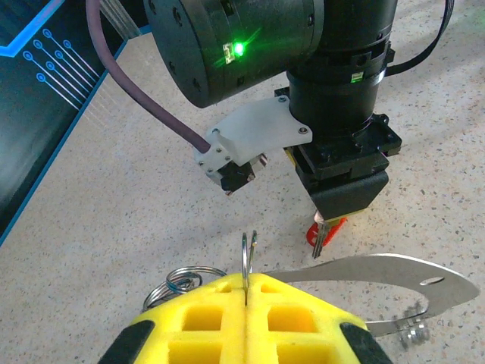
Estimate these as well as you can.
Looking through the wrist camera, on which side of the gripper would you find the small key at (323, 227): left or right? -> right
Would a sideways shift to the camera's left take the gripper away from or toward the small key at (323, 227)? -> away from
With image rows numbered from the top starting at zero, is the row number of the small green light at (238, 47) larger than that of the small key at (323, 227)? -> no
